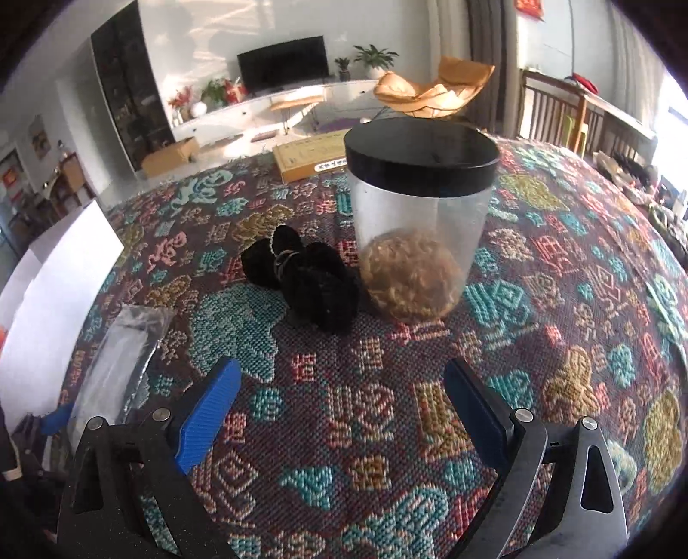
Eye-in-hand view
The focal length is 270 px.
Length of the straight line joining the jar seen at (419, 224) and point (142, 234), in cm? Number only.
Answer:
41.7
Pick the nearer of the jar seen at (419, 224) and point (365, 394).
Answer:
jar seen at (419, 224)
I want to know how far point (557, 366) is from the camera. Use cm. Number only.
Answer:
13.6
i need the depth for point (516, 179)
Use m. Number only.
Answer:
0.307
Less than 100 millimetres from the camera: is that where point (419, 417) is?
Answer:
no
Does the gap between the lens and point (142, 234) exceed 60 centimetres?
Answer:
no
